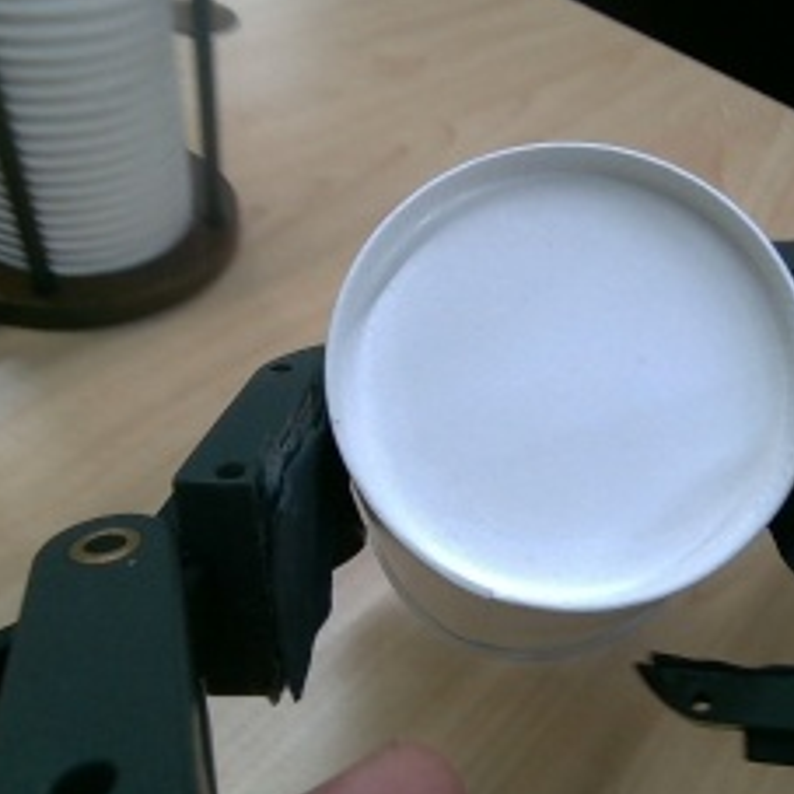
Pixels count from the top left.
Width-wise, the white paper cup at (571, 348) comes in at 58 mm.
